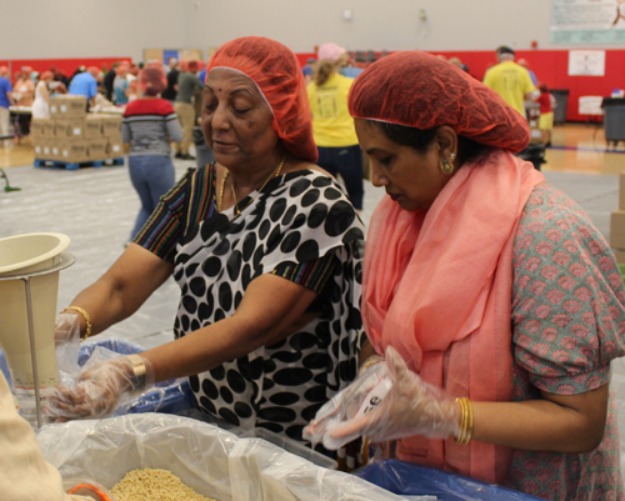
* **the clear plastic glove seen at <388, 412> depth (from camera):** 1.34 metres
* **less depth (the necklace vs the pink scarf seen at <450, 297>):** the pink scarf
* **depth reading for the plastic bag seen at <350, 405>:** 1.40 metres
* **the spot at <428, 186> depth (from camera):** 1.44 metres
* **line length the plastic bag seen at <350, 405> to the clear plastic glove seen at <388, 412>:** 0.08 metres
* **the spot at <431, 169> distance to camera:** 1.42 metres
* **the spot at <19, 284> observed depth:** 1.31 metres
